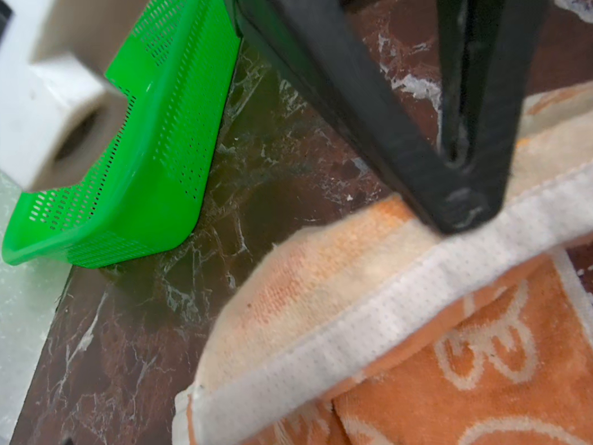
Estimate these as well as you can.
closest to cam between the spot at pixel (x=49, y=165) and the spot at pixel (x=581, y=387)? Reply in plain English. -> The spot at pixel (x=49, y=165) is nearer the lens.
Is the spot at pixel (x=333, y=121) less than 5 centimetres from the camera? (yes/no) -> No.
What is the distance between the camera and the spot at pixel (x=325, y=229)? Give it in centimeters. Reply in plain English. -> I'd say 11.3 centimetres.
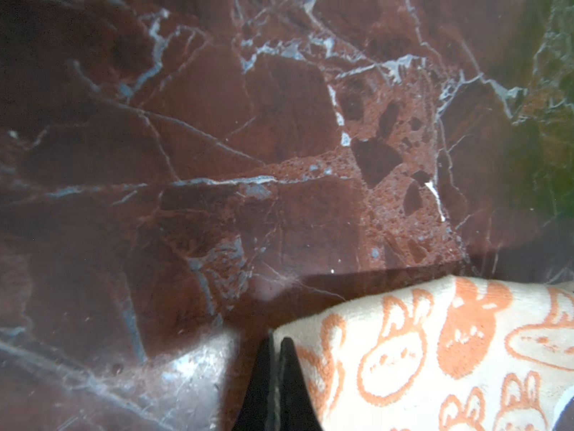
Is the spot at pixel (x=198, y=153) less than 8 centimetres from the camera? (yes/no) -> No.
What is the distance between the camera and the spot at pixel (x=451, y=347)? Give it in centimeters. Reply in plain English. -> I'd say 15.3 centimetres.
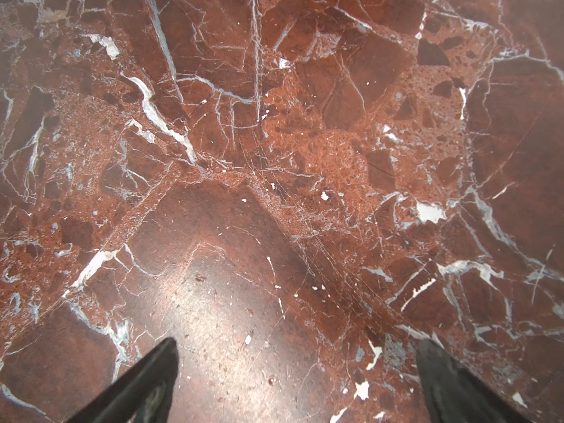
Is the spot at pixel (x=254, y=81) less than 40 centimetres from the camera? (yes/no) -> Yes.
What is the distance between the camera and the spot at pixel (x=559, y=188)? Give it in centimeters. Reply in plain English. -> I'd say 16.0 centimetres.
